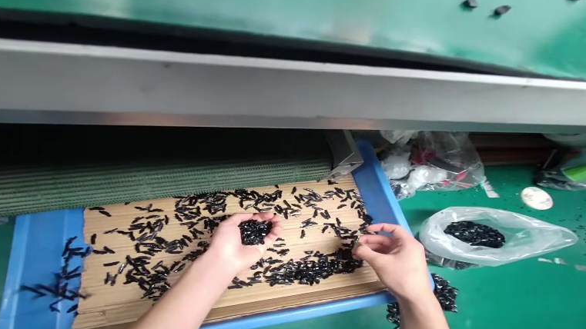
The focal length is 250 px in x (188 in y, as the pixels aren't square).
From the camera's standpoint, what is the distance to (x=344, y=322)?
0.354m

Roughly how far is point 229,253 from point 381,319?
1.011 feet

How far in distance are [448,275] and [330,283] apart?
25.5cm

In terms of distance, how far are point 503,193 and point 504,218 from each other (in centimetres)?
23.7

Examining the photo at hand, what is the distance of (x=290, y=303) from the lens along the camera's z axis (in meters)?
0.304

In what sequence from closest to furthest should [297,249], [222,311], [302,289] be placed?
[222,311] < [302,289] < [297,249]

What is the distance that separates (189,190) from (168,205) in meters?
0.124

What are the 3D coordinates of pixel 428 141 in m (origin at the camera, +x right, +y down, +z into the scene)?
(0.275, -0.055, 0.570)

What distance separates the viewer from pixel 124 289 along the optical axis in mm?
294

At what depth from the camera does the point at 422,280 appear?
294 millimetres

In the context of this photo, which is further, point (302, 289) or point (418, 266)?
point (302, 289)

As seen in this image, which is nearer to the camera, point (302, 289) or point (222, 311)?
point (222, 311)

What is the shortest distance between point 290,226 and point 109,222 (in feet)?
0.979

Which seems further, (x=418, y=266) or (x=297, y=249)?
(x=297, y=249)

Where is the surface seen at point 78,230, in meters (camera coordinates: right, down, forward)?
(-0.338, 0.134, 0.336)

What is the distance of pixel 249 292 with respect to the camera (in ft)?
1.070

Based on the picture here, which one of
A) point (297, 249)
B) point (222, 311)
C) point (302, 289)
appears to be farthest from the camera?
point (297, 249)

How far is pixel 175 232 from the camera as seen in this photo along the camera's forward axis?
1.196ft

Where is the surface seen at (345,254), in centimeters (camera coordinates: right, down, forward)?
(9.2, 21.0, 41.2)

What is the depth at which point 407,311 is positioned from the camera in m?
0.279

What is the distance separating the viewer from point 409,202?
57.0cm

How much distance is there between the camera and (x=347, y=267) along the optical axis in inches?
15.69

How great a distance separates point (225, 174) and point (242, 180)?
27 mm
